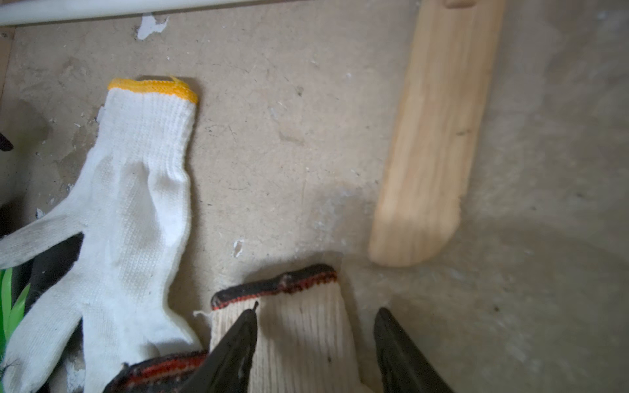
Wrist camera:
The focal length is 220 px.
(1) Along the viewing direction, how far away is the surface at (136, 272)?
[a] 0.129 m
[b] 0.216 m
Solution: a
(2) Give the 3D distance separating the surface at (324, 362) and the surface at (345, 244).
[a] 0.089 m
[b] 0.047 m
[c] 0.170 m
Solution: b
(3) If I'm looking through this camera, how far away is the surface at (214, 306)?
[a] 0.105 m
[b] 0.013 m
[c] 0.026 m
[d] 0.052 m
Solution: a
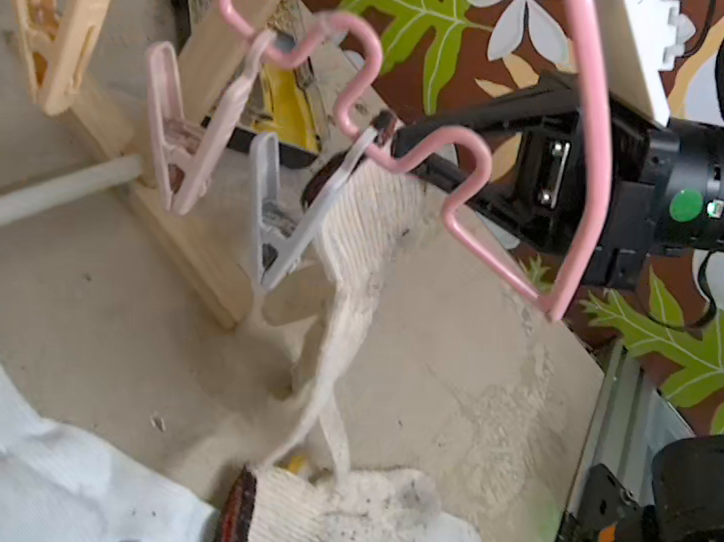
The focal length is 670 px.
(4) Along the viewing direction, how far away is the surface at (632, 118)?
[a] 0.266 m
[b] 0.392 m
Solution: a
(5) Give the 3D distance separating the surface at (392, 171) and the surface at (492, 421).
[a] 0.481 m
[b] 0.325 m
[c] 0.713 m
Solution: b
(6) If I'm looking through this camera, how far away is the surface at (492, 421)?
[a] 2.441 m
[b] 1.164 m
[c] 5.120 m
[d] 0.555 m
Solution: d
